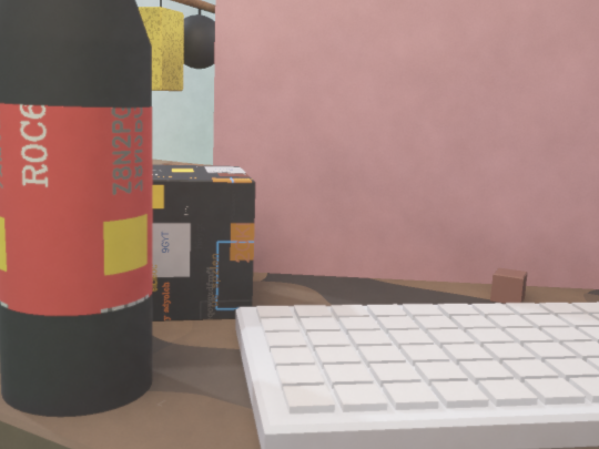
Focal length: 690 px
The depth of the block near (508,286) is 42 cm.
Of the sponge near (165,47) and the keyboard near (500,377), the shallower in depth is the keyboard.
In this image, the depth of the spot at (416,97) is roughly 45 cm.
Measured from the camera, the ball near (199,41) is 84 cm away.
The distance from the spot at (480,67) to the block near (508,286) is 14 cm.
